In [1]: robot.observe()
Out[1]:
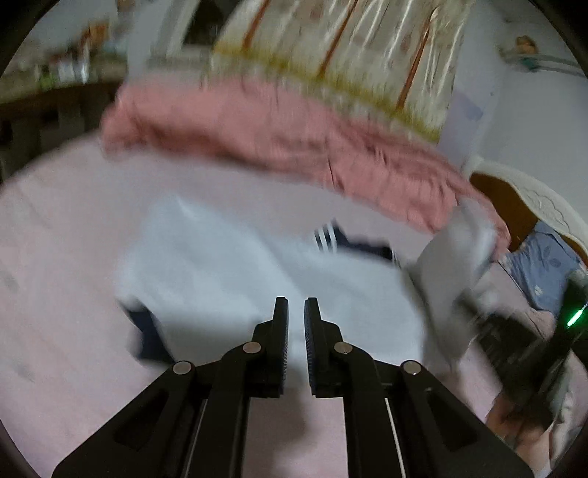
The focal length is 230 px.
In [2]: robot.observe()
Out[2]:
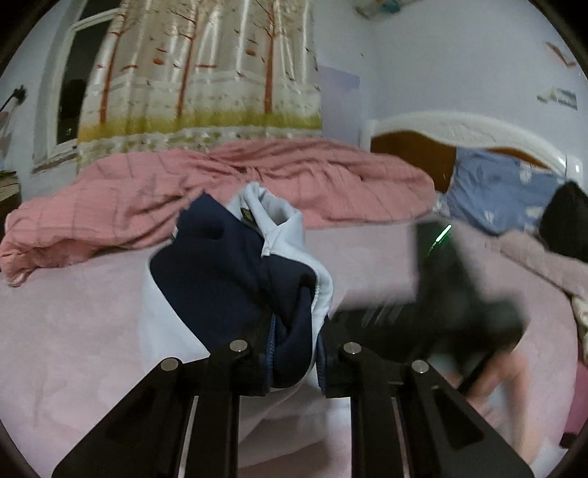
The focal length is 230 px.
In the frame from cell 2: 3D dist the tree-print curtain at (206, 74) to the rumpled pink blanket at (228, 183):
71.0 centimeters
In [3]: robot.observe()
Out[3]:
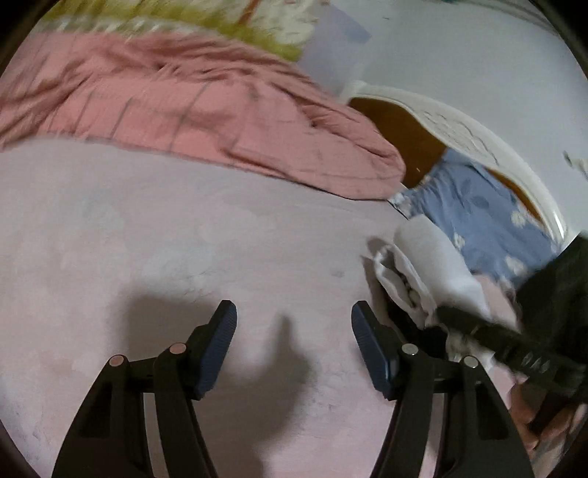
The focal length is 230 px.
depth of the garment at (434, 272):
21.3 centimeters
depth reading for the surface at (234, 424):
10.8 centimeters
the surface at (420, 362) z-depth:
6.8 centimeters
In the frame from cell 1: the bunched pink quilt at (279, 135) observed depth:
53.6 centimeters
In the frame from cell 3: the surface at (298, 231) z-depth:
32.5 centimeters
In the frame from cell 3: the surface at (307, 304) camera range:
22.5 centimeters
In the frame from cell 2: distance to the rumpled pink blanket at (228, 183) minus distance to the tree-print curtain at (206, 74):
-16.9 centimeters
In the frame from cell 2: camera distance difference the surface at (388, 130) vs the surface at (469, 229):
56.6 centimeters
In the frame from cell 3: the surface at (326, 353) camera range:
18.6 centimeters
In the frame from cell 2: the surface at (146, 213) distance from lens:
48.4 centimeters
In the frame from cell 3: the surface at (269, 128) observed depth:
40.9 centimeters
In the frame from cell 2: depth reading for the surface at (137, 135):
78.8 centimeters
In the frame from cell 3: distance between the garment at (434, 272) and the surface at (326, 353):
14.5 centimeters
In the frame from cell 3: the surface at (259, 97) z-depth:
38.5 centimeters
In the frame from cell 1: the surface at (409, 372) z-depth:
6.1 centimeters
